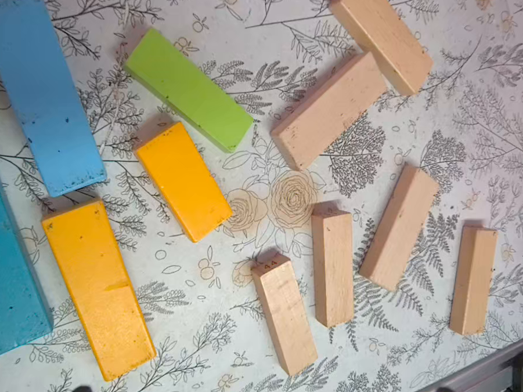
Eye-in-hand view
At its longest, the yellow block at pixel 81,236 measures roughly 0.09 metres.
The distance from the camera to the yellow block at pixel 81,236 comes out to 0.20 metres.
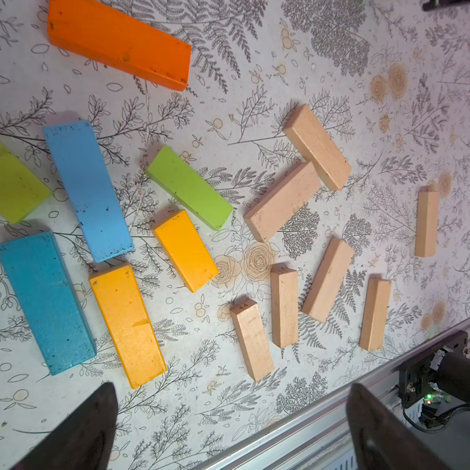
The distance from the camera to the orange block at pixel 91,30 comes out to 0.17 metres.
